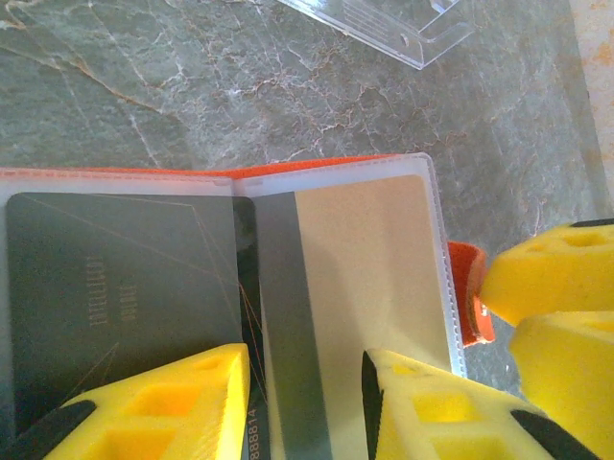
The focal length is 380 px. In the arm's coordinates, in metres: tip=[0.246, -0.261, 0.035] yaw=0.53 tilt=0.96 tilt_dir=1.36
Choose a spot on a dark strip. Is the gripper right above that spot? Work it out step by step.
Dark strip: at (284, 289)
Where the gripper would land: (293, 368)
Offset right in the picture: about -0.002 m
Offset up in the picture: about 0.020 m
Picture right, in the arm's axes = (cos(yaw), sin(yaw)) = (cos(0.53), sin(0.53)) = (0.863, 0.506)
Picture up, in the arm's axes = (-sin(yaw), cos(yaw)) = (-0.506, 0.863)
Move = offset right * picture right + offset up * picture up = -0.002 * (0.863, 0.506) + 0.020 * (-0.506, 0.863) = (-0.012, 0.016) m
Goal = tip + move = (0.246, -0.261) + (-0.012, 0.016) = (0.234, -0.245) m
Distance to move = sqrt((-0.012)^2 + 0.016^2) = 0.02000 m
Lined up (within 0.02 m)? 0.02000 >= 0.02, so no
